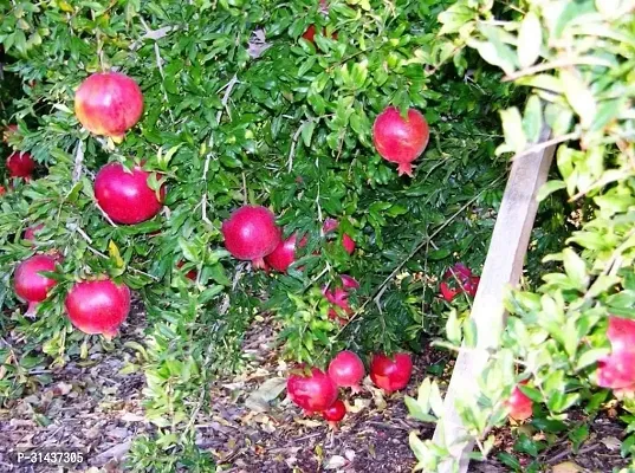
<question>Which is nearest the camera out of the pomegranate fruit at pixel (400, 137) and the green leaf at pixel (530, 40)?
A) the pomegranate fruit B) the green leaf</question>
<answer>B</answer>
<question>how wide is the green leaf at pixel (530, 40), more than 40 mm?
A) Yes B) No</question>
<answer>B</answer>
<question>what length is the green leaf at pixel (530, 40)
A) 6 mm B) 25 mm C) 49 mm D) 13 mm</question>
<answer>C</answer>
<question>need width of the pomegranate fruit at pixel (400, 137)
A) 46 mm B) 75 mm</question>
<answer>B</answer>
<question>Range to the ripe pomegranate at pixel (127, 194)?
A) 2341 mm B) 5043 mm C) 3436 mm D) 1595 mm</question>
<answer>D</answer>
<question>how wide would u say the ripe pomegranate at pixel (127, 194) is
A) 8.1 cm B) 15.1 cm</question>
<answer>A</answer>
